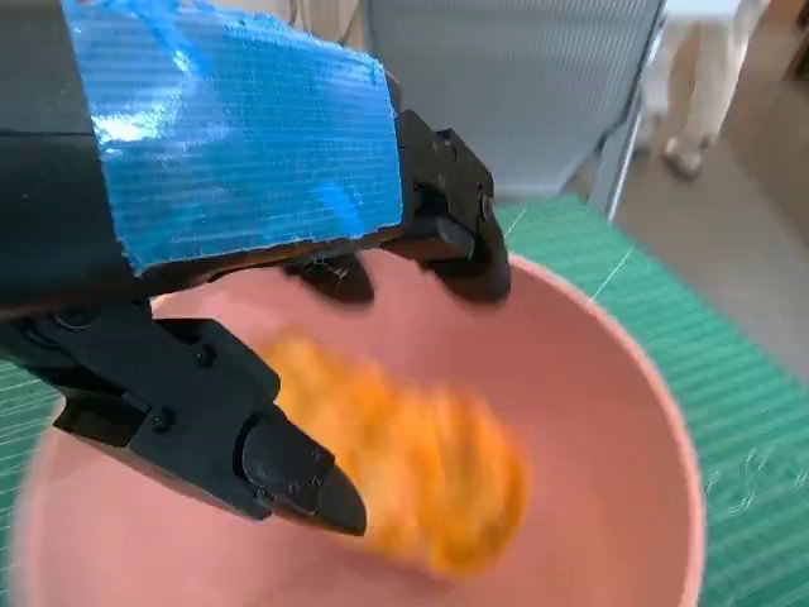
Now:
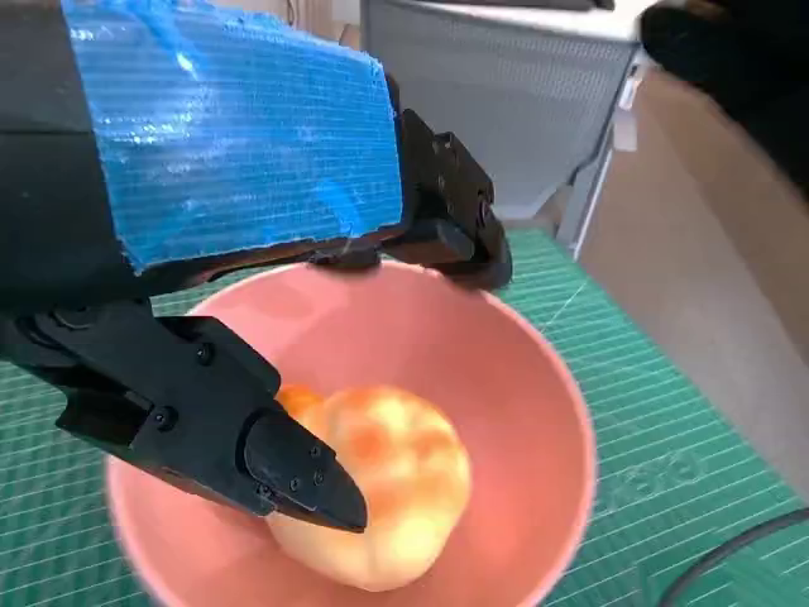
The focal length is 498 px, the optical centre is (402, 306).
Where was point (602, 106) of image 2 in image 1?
[628, 65]
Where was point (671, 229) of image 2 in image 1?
[706, 200]
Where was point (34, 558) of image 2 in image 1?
out of view
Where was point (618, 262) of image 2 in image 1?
[651, 239]
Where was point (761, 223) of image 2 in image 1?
[805, 187]
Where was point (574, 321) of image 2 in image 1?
[621, 296]
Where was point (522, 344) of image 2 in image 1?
[569, 322]
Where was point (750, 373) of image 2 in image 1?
[805, 348]
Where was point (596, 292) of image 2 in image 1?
[644, 261]
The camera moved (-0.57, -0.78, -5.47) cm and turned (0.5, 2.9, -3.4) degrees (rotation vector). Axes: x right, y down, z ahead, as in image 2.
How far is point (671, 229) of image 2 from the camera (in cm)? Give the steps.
Same point in image 1: (706, 200)
Lens distortion: small
Corrected for the turn = (706, 200) rotated by (-0.5, -2.9, 3.4) degrees = (677, 224)
Shift in x = 677 - 671 = 6 px, too small to triangulate
Depth ≈ 184.4 cm
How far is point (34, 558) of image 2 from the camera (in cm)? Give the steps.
Same point in image 1: out of view, so can't triangulate
Depth ≈ 24.1 cm
